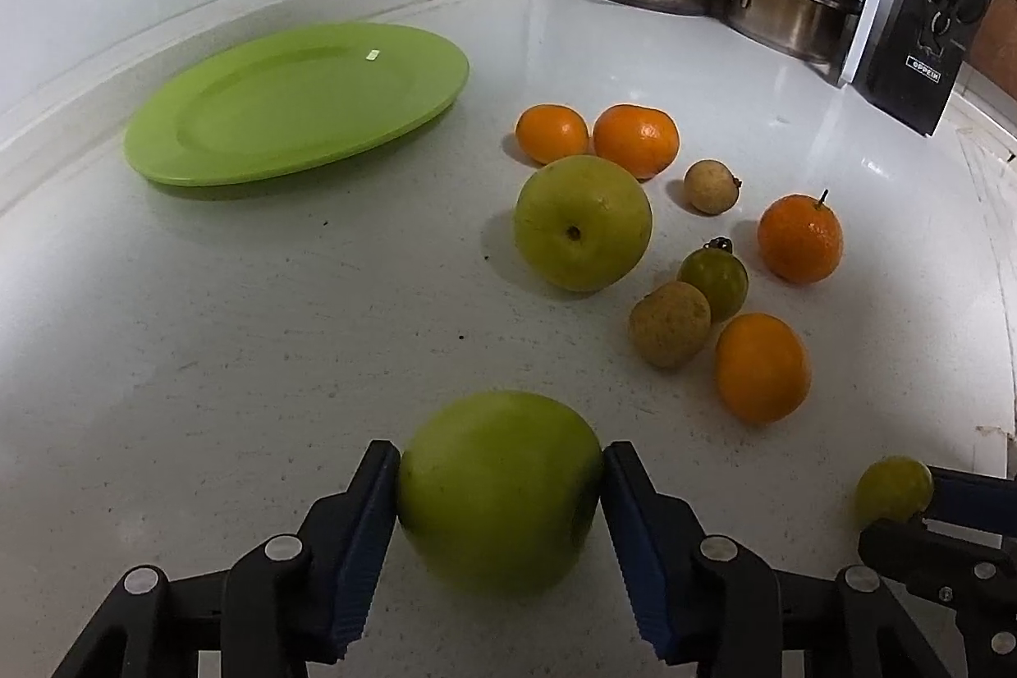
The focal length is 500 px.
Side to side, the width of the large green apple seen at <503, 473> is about 1.7 in.
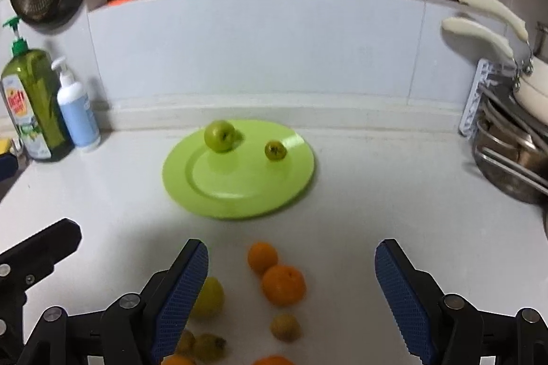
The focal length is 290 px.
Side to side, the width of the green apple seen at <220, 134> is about 2.0 in.
